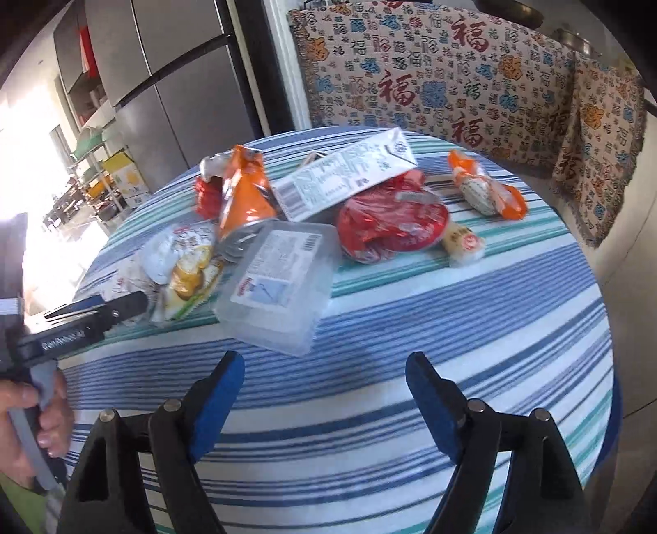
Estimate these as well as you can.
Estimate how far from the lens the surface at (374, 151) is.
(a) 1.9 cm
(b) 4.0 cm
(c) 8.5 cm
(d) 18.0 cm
d
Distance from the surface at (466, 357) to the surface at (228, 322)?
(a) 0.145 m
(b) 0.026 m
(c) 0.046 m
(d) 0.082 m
a
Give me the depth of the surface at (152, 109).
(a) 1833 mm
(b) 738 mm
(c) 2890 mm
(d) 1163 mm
b
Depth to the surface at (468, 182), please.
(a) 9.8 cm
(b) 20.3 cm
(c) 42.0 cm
b
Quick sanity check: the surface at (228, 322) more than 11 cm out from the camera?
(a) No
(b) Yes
b
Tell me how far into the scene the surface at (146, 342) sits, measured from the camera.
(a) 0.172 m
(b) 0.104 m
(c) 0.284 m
a
